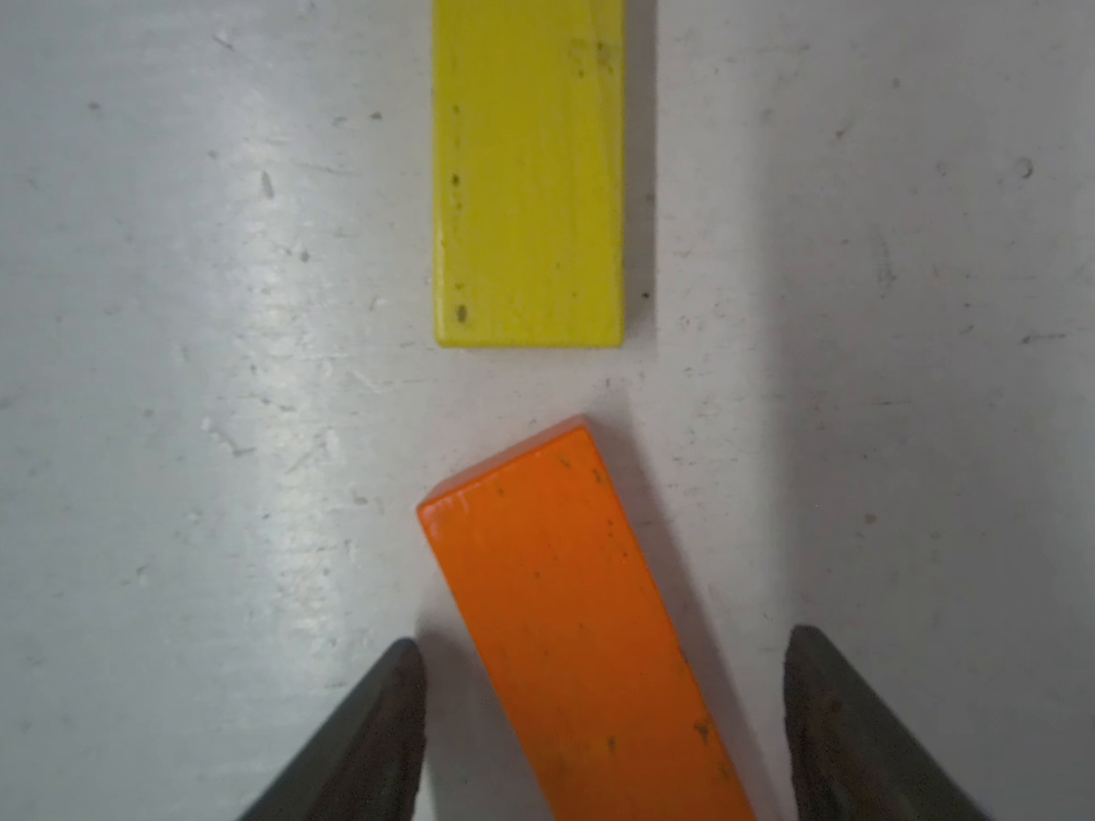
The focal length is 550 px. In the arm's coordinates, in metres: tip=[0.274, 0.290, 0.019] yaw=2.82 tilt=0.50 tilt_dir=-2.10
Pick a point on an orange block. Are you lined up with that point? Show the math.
Orange block: pixel (562, 609)
Where the gripper would land: (590, 671)
Offset right in the picture ≈ -0.006 m
Offset up in the picture ≈ 0.014 m
Picture right, in the arm's axes = (cos(yaw), sin(yaw)) = (cos(2.82), sin(2.82)) = (-0.949, 0.316)
Picture up, in the arm's axes = (-sin(yaw), cos(yaw)) = (-0.316, -0.949)
Move = offset right × picture right + offset up × picture up = -0.006 × (-0.949, 0.316) + 0.014 × (-0.316, -0.949) = (0.001, -0.015) m
Goal = tip + move = (0.274, 0.290) + (0.001, -0.015) = (0.275, 0.275) m
Distance to move = √(0.001² + (-0.015)²) = 0.015 m
Lined up (within 0.02 m)? 0.015 < 0.02, so yes
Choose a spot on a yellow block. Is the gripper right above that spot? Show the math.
Yellow block: pixel (527, 95)
Where the gripper would land: (590, 671)
Offset right in the picture ≈ -0.012 m
Offset up in the picture ≈ 0.087 m
Picture right, in the arm's axes = (cos(yaw), sin(yaw)) = (cos(2.82), sin(2.82)) = (-0.949, 0.316)
Picture up, in the arm's axes = (-sin(yaw), cos(yaw)) = (-0.316, -0.949)
Move = offset right × picture right + offset up × picture up = -0.012 × (-0.949, 0.316) + 0.087 × (-0.316, -0.949) = (-0.016, -0.086) m
Goal = tip + move = (0.274, 0.290) + (-0.016, -0.086) = (0.258, 0.204) m
Distance to move = √((-0.016)² + (-0.086)²) = 0.087 m
Lined up (within 0.02 m)? 0.087 ≥ 0.02, so no
